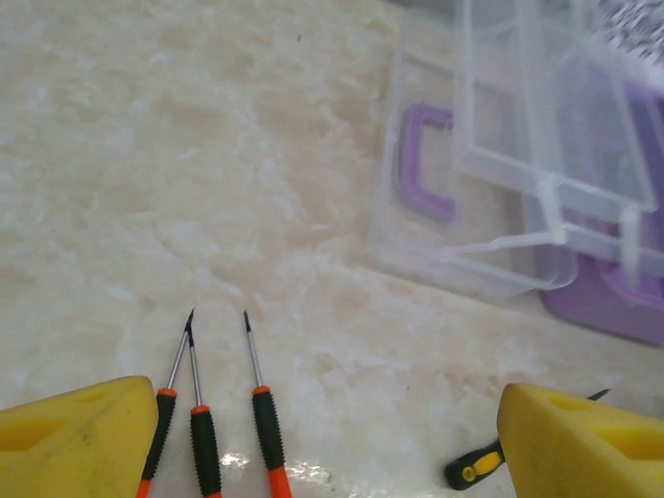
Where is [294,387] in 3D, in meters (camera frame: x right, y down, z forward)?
(-0.020, 0.087, 0.262)

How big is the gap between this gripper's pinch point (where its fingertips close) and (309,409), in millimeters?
177

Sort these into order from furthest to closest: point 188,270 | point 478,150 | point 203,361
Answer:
1. point 188,270
2. point 203,361
3. point 478,150

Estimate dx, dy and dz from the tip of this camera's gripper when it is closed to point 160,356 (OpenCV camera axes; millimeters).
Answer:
(-101, 29, 154)

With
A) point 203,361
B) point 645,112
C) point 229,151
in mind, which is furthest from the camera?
point 645,112

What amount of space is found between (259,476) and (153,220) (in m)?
0.180

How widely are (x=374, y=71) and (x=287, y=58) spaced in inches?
3.59

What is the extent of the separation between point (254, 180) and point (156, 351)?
148 millimetres

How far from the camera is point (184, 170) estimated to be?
310 millimetres

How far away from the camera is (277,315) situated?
28.0cm

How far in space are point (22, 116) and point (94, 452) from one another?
31.4 cm

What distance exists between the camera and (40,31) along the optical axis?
330 mm

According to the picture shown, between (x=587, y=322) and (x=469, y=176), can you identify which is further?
(x=469, y=176)

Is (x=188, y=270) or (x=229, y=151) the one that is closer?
(x=188, y=270)

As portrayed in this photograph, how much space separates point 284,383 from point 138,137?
8.43 inches

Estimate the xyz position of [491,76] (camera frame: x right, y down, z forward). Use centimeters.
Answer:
(19.6, -20.8, 47.9)

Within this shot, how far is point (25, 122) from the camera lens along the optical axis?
29.1 centimetres

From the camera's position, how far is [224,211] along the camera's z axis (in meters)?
0.304

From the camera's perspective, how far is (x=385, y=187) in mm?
358

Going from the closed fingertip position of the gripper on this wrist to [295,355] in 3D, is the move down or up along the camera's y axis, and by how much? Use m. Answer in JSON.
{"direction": "down", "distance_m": 0.034}

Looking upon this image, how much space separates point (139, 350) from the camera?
0.807 ft

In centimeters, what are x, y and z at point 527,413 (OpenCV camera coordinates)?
(4.1, 3.3, 8.2)

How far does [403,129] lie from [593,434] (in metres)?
0.362

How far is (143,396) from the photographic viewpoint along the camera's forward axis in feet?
0.290

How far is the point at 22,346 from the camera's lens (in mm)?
230

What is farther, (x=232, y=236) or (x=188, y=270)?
(x=232, y=236)

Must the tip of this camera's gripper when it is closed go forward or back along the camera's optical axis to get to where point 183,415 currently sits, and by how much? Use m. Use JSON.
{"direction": "forward", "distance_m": 0.143}
